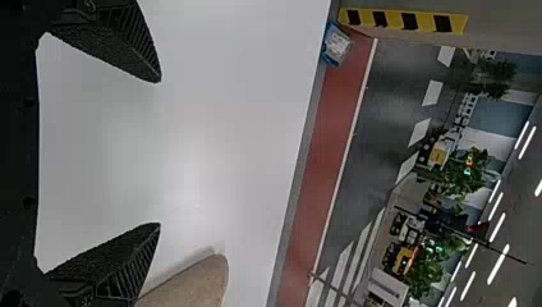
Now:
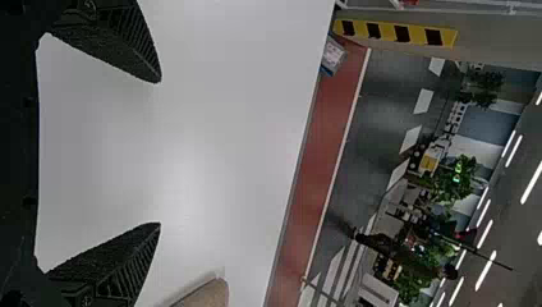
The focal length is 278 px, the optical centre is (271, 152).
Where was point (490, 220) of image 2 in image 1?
[502, 214]
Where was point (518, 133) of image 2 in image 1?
[531, 124]
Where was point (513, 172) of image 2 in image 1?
[526, 164]
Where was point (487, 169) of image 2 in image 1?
[499, 161]
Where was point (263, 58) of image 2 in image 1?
[258, 33]
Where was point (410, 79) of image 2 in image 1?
[419, 71]
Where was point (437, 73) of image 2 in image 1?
[447, 64]
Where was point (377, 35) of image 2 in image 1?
[384, 23]
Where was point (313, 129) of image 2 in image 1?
[319, 122]
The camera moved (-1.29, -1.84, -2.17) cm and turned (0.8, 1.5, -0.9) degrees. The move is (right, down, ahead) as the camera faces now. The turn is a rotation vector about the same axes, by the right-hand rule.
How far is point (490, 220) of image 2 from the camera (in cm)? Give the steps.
Match in image 1: (502, 214)
Lens distortion: small
With the camera's turn undone = (502, 214) rotated by (-0.8, -1.5, 0.9) degrees = (490, 220)
Shift in x = 490 - 490 = 0 px, too small to triangulate
Estimated depth ≈ 769.4 cm
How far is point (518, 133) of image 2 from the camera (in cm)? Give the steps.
Match in image 1: (531, 124)
Lens distortion: small
With the camera's turn undone = (531, 124) rotated by (-0.8, -1.5, 0.9) degrees = (518, 132)
Shift in y = 132 - 133 = -1 px, too small to triangulate
Estimated depth ≈ 839.3 cm
